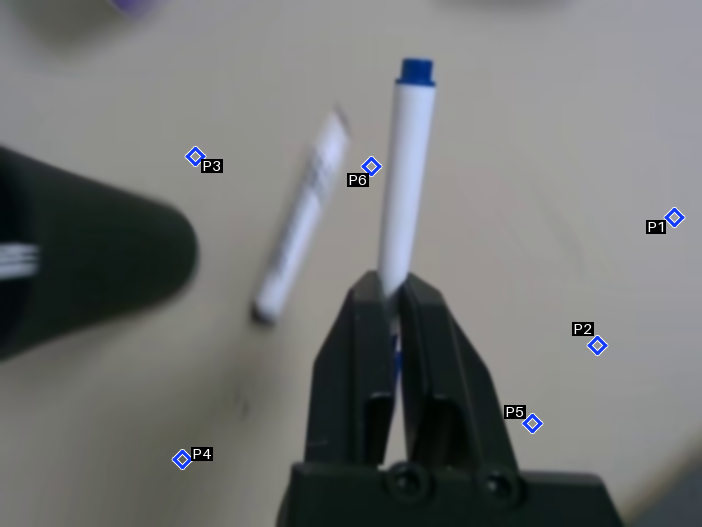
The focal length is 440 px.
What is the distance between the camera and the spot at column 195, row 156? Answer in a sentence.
That's 241 mm.

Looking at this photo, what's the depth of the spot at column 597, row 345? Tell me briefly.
About 219 mm.

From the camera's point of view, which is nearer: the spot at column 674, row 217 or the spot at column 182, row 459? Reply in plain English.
The spot at column 674, row 217, by the look of it.

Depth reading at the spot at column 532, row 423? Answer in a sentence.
It's about 228 mm away.

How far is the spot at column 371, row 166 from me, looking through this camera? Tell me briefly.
About 228 mm.

